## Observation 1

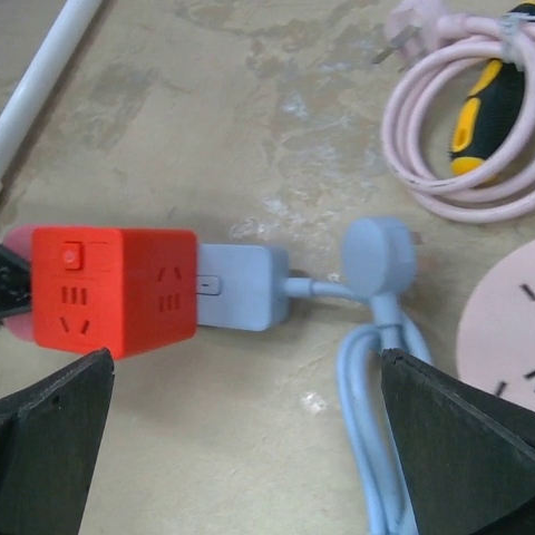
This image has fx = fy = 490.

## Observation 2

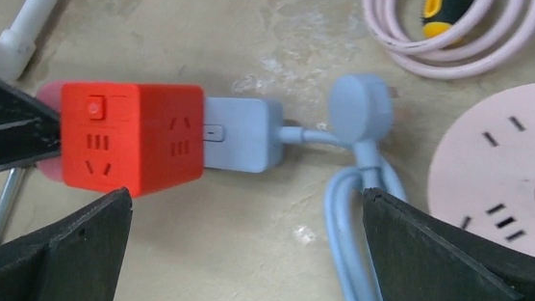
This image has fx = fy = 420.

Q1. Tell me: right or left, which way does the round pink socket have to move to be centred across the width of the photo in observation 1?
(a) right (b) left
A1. (a) right

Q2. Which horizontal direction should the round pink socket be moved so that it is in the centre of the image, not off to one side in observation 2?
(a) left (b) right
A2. (b) right

